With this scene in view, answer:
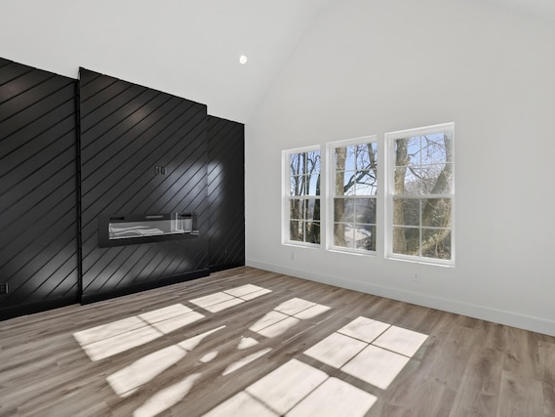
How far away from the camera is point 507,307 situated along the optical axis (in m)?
2.90

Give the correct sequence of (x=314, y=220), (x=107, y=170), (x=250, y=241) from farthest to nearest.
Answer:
(x=250, y=241) > (x=314, y=220) > (x=107, y=170)

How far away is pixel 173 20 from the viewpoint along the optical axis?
12.1ft

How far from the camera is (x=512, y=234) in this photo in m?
2.87

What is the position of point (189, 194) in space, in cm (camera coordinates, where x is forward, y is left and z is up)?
(467, 137, 22)

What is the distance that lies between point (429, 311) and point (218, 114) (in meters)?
4.37

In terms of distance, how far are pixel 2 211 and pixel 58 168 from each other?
680 millimetres

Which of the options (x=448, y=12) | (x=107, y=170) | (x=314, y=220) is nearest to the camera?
(x=448, y=12)

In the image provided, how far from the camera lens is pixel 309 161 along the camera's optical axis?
15.9ft

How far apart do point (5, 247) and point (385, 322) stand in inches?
159

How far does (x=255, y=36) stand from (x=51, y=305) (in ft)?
14.3

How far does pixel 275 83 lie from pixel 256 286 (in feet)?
11.2

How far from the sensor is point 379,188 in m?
3.84

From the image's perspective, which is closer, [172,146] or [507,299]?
[507,299]

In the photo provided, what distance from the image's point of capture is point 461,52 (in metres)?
3.14

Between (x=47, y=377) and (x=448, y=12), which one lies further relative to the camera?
(x=448, y=12)

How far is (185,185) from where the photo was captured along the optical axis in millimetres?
4617

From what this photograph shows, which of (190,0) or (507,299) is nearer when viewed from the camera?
(507,299)

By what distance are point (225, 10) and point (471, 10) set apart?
288 cm

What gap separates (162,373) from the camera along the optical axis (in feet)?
7.07

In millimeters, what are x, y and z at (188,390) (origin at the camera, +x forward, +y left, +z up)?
(1964, 583, -1197)

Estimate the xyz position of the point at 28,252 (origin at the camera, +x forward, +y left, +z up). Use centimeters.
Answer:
(332, 271, -48)

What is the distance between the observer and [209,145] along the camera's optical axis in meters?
5.10
